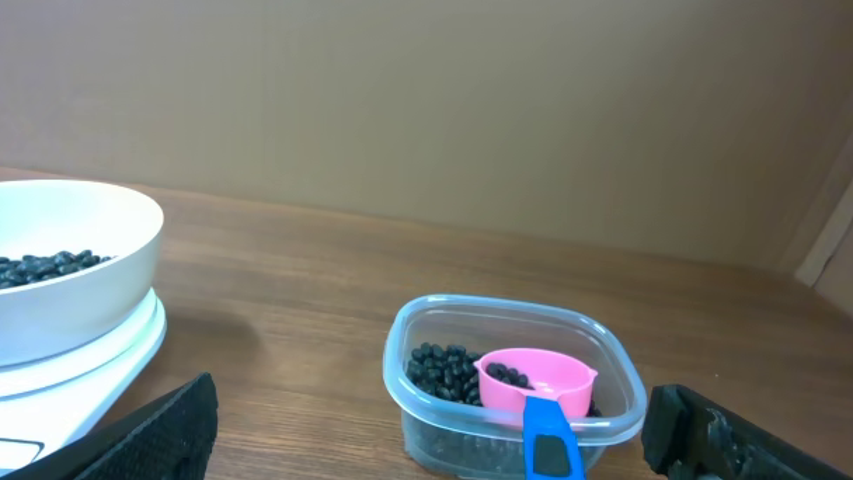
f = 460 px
Q1. Forward distance along the approach axis, fingertips to the bowl located at (58, 216)?
Options: 123 millimetres | 59 millimetres | 28 millimetres | 256 millimetres
A1. 256 millimetres

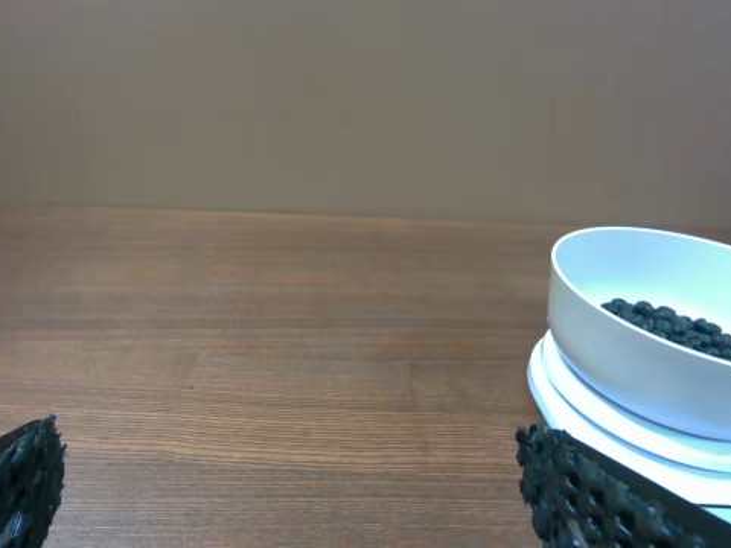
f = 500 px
Q2. Forward distance along the approach axis, fingertips to the bowl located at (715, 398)?
Options: 226 millimetres | 434 millimetres | 118 millimetres
A2. 118 millimetres

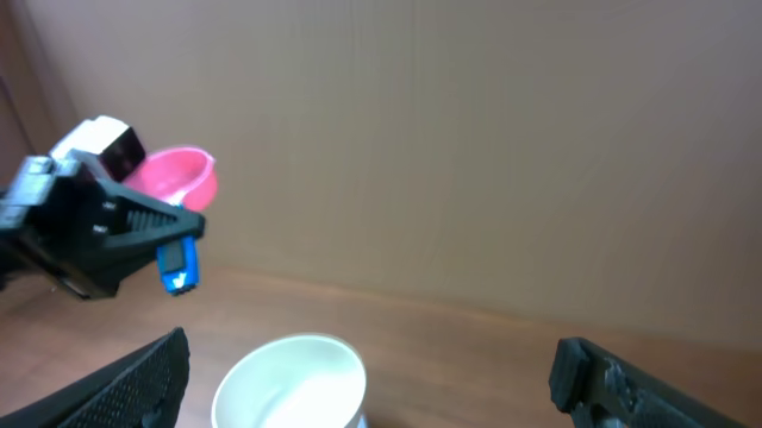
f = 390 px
Q3. Forward distance along the approach axis, fingertips to the pink scoop?
Options: 503 millimetres | 262 millimetres | 969 millimetres
A3. 262 millimetres

